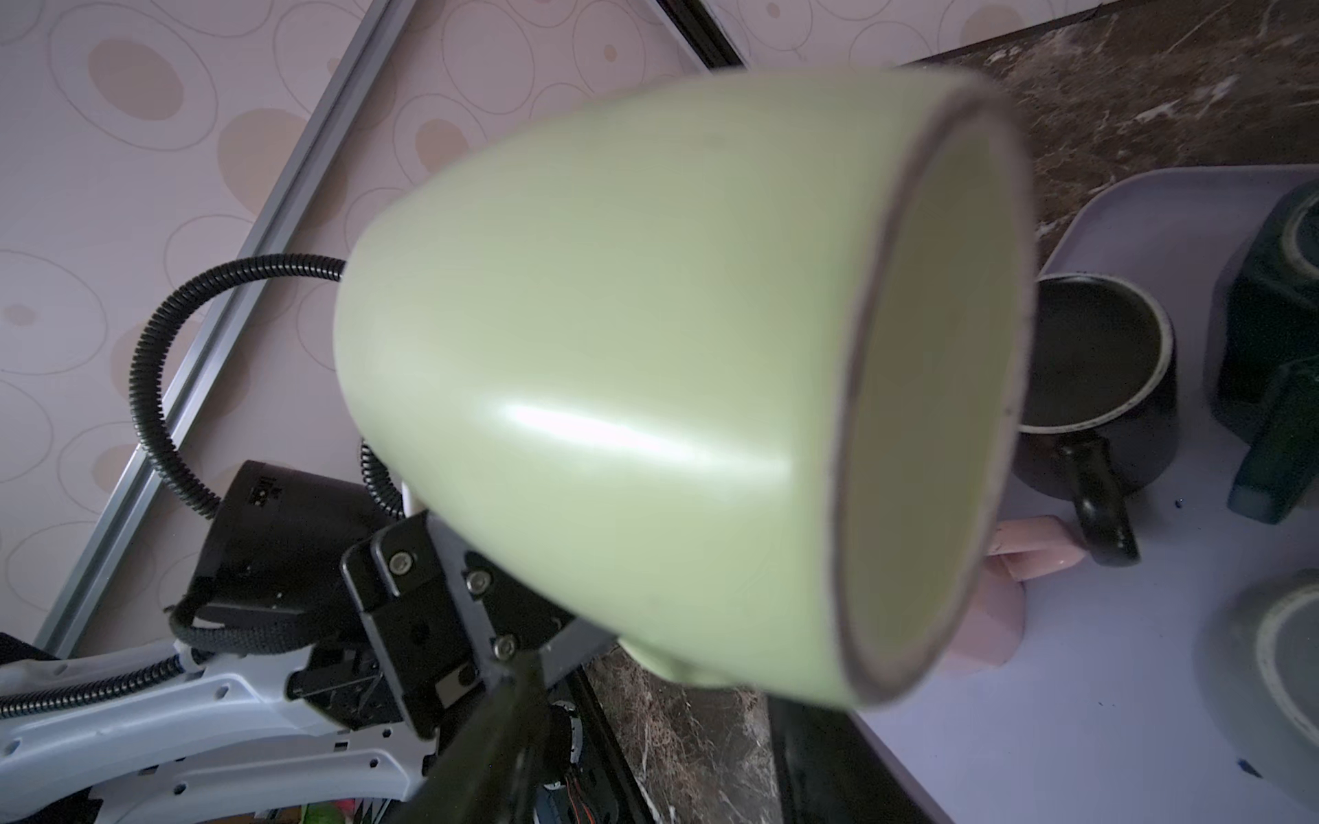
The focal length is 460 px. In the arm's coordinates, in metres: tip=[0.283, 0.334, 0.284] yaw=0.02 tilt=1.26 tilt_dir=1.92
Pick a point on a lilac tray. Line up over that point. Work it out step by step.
Lilac tray: at (1074, 736)
Where the gripper would land: (1009, 734)
Offset right in the picture: about 0.027 m
Offset up in the picture: about -0.002 m
Picture right, in the arm's axes = (cos(yaw), sin(yaw)) = (cos(0.02), sin(0.02)) = (1.000, 0.020)
Picture up, in the arm's axes = (-sin(yaw), cos(yaw)) = (-0.020, 1.000)
Move = offset right * picture right + offset up * picture up = 0.027 * (1.000, 0.020) + (-0.002) * (-0.020, 1.000) = (0.027, -0.001) m
New position = tip + move = (0.283, 0.334) + (0.027, -0.001) = (0.310, 0.333) m
Distance to move = sqrt(0.027^2 + (-0.001)^2) = 0.027 m
Already lined up (within 0.02 m)? 0.027 >= 0.02, so no
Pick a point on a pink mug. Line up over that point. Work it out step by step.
Pink mug: at (1032, 544)
Where the gripper would land: (1009, 734)
Offset right in the picture: about 0.052 m
Offset up in the picture: about 0.065 m
Picture right, in the arm's axes = (cos(yaw), sin(yaw)) = (cos(0.02), sin(0.02)) = (1.000, 0.020)
Picture up, in the arm's axes = (-sin(yaw), cos(yaw)) = (-0.020, 1.000)
Move = offset right * picture right + offset up * picture up = 0.052 * (1.000, 0.020) + 0.065 * (-0.020, 1.000) = (0.051, 0.066) m
New position = tip + move = (0.283, 0.334) + (0.051, 0.066) = (0.334, 0.400) m
Distance to move = sqrt(0.051^2 + 0.066^2) = 0.083 m
Already lined up (within 0.02 m)? 0.083 >= 0.02, so no
